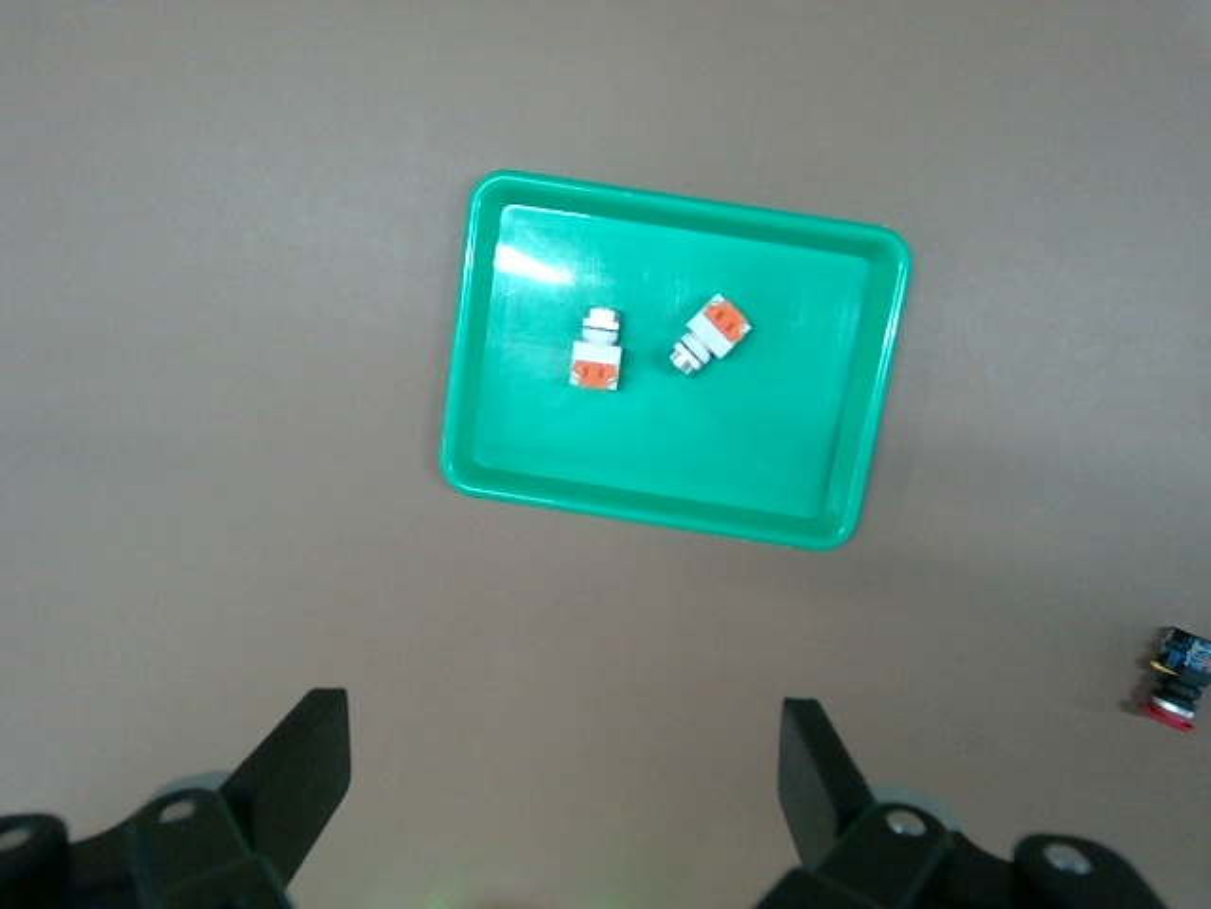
What's the depth of the tray in this frame?
a: 187.0 cm b: 33.2 cm c: 105.1 cm d: 59.0 cm
-> d
Is the tray's width under 54 cm?
a: Yes b: No
-> a
